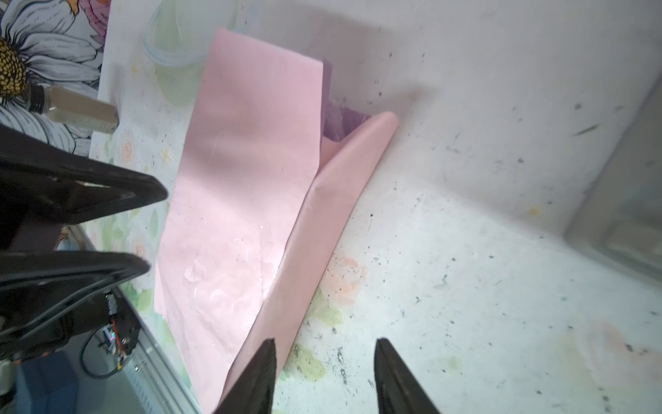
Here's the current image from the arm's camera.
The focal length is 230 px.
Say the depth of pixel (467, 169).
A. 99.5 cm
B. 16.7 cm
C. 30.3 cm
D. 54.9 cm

B.

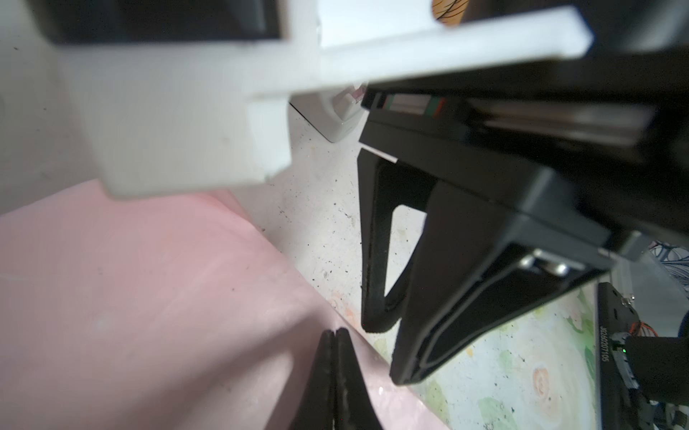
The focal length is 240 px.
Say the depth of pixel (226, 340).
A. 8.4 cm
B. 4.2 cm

A.

